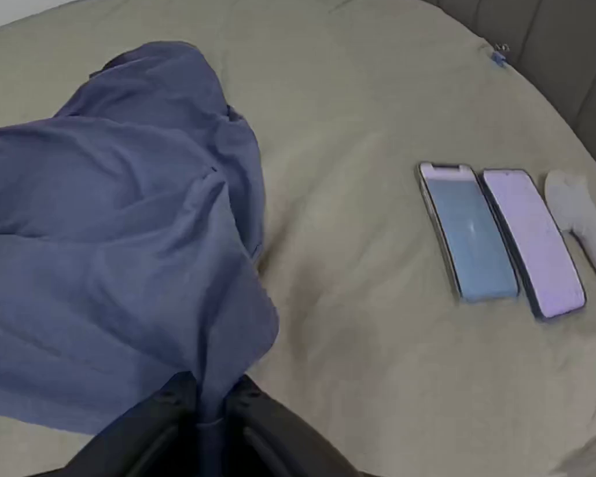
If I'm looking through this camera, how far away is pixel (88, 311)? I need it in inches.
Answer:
5.9in
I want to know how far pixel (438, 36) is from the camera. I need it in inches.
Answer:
19.6in
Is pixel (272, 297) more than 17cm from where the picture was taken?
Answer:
yes
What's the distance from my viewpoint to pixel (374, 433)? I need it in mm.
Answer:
182mm
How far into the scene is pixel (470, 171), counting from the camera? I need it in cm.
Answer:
31.8cm
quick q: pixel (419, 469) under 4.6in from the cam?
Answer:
no
